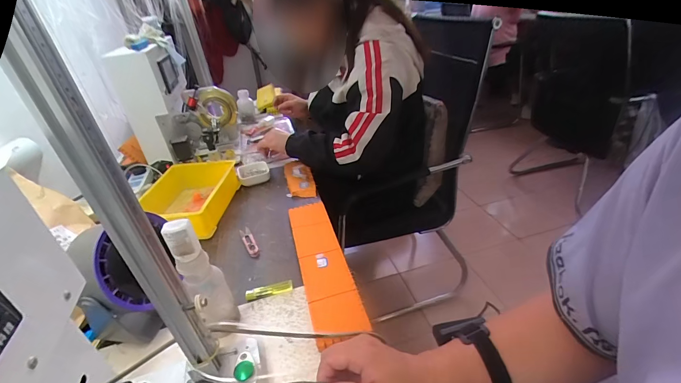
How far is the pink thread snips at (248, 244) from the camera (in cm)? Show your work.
Edge pixels: (244, 228), (258, 256)
True span ≈ 6.5 cm
Span in the image = √((258 - 244)² + (256 - 228)²) = 31 px
Focal length ≈ 330 px
Depth = focal length · true span / span in the image = 330 · 6.5 / 31 = 69.2 cm
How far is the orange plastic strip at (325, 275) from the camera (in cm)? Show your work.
Edge pixels: (311, 203), (343, 331)
True span ≈ 23.8 cm
Span in the image = √((343 - 311)² + (331 - 203)²) = 132 px
Depth = focal length · true span / span in the image = 330 · 23.8 / 132 = 59.5 cm
